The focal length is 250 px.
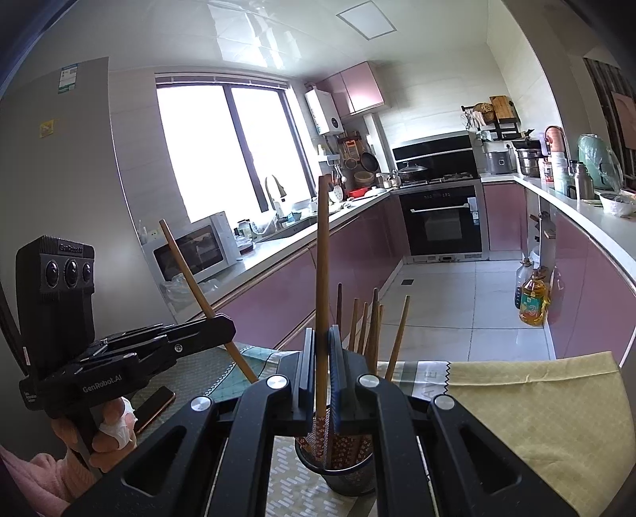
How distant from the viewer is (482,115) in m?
1.635

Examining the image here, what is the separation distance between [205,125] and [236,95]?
1.679 ft

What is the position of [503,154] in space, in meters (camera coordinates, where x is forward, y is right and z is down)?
(1.539, 1.662, -1.090)

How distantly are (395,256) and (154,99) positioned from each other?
2.367 meters

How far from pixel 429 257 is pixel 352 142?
5.013 ft

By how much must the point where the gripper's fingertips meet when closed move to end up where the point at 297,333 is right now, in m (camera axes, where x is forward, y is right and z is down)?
(1.005, -0.106, 0.239)

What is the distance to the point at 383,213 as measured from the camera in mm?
2082

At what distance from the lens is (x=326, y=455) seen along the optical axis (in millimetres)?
211

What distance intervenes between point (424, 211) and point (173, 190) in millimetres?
2031

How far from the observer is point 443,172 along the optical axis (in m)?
2.085

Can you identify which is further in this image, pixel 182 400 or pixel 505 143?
pixel 505 143

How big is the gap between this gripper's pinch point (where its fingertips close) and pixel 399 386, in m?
0.262

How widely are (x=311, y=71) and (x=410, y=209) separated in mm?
1791

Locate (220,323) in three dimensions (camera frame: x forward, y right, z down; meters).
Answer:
(0.144, -0.063, 0.031)

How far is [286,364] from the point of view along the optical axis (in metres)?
0.092

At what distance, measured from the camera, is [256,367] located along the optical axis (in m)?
0.467

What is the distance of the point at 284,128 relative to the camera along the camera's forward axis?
82.19 inches

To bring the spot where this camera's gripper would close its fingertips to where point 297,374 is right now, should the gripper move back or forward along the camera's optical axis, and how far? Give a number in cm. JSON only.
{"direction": "back", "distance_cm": 4.6}

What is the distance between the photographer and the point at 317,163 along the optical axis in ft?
7.327

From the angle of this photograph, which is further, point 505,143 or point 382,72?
point 382,72

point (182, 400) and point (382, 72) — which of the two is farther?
point (382, 72)

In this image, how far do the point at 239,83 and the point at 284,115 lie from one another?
2.125ft

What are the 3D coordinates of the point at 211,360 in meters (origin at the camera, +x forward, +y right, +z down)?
(0.535, -0.266, 0.211)

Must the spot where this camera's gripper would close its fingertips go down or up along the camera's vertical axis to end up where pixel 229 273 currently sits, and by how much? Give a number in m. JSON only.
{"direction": "up", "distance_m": 0.043}

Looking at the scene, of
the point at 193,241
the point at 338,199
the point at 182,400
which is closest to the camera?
the point at 182,400

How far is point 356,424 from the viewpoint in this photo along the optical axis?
65mm

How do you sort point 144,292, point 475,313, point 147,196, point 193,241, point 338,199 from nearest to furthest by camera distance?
1. point 144,292
2. point 193,241
3. point 147,196
4. point 475,313
5. point 338,199
